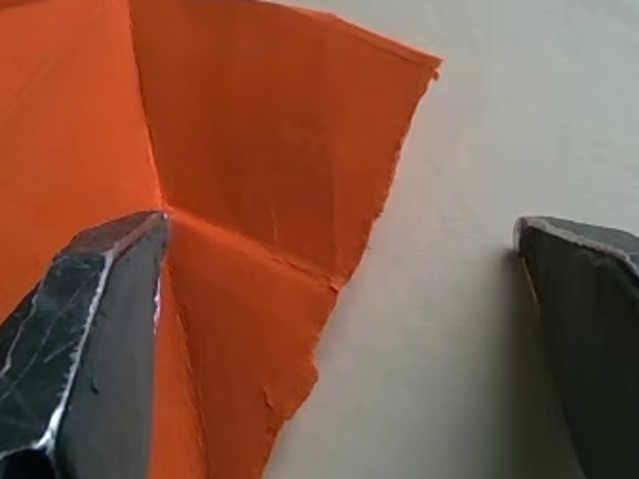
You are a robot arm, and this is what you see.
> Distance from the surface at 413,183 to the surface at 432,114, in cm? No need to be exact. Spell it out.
One centimetre.
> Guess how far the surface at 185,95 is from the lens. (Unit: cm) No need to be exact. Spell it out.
Twelve centimetres.
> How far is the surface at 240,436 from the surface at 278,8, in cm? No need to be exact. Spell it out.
Seven centimetres.
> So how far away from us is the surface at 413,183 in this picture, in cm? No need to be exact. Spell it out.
Eleven centimetres.
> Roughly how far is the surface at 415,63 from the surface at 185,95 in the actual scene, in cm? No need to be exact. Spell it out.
Four centimetres.
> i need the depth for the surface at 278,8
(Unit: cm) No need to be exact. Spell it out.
Twelve centimetres.
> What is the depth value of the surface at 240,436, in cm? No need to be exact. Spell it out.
Ten centimetres.
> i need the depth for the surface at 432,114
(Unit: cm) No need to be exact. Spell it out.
Eleven centimetres.
